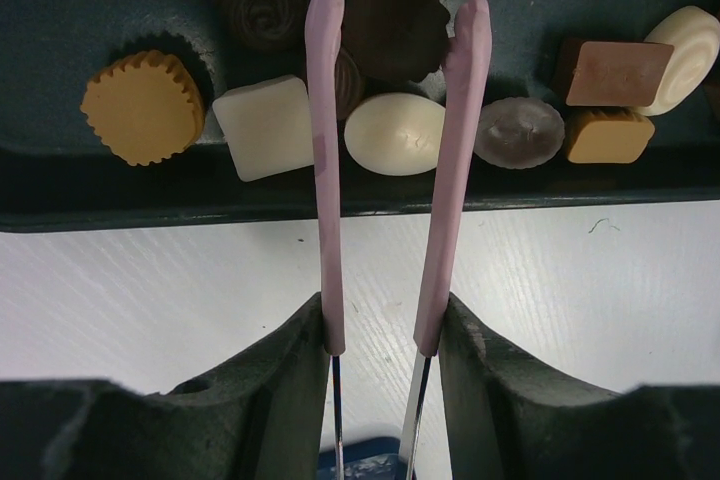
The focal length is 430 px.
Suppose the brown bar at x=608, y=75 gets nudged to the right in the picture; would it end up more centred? no
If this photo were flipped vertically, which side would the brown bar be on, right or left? right
